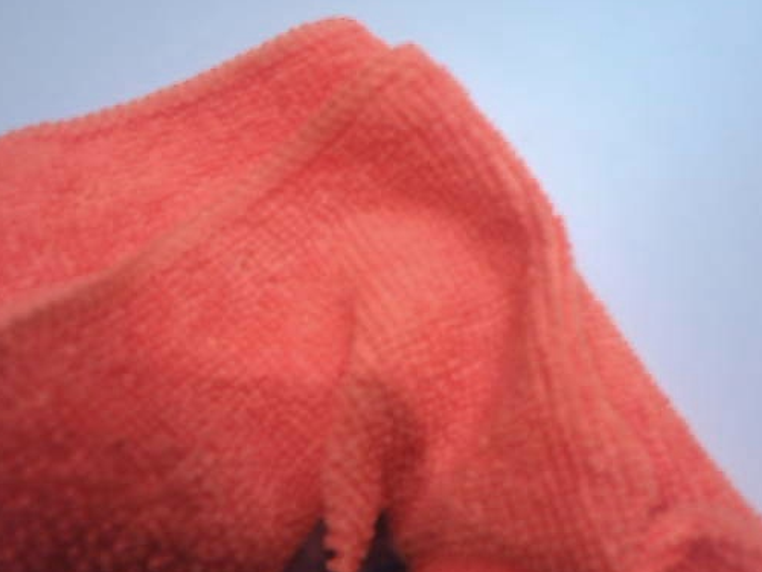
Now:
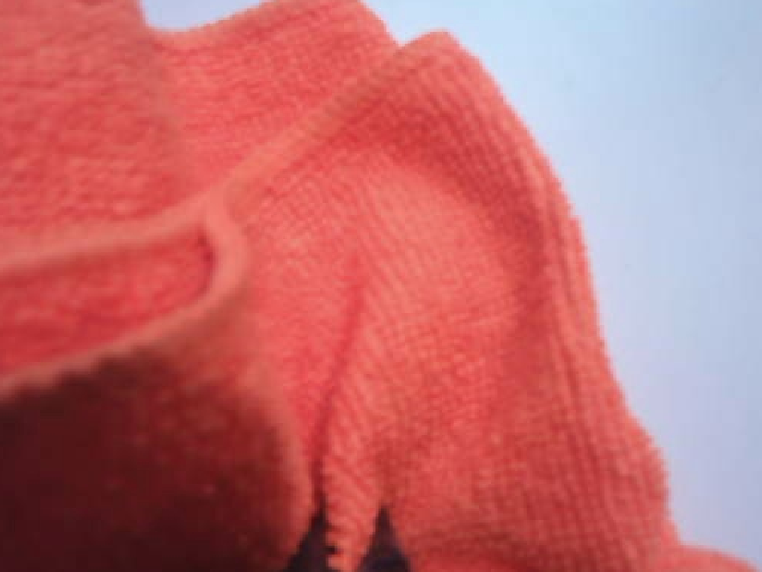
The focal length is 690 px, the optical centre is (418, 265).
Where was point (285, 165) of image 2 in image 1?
moved
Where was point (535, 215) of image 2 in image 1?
moved
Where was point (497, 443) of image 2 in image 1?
moved
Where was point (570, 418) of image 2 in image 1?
moved
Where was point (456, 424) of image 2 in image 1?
moved
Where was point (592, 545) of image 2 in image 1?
moved
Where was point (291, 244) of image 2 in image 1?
moved
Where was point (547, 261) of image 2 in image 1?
moved
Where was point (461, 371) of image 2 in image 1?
moved
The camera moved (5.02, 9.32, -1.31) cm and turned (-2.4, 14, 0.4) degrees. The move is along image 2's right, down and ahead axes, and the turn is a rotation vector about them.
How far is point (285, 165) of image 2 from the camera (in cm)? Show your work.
Same point in image 1: it moved, so can't triangulate
Depth ≈ 12.5 cm
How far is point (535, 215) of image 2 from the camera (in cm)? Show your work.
Same point in image 1: it moved, so can't triangulate
Depth ≈ 12.1 cm
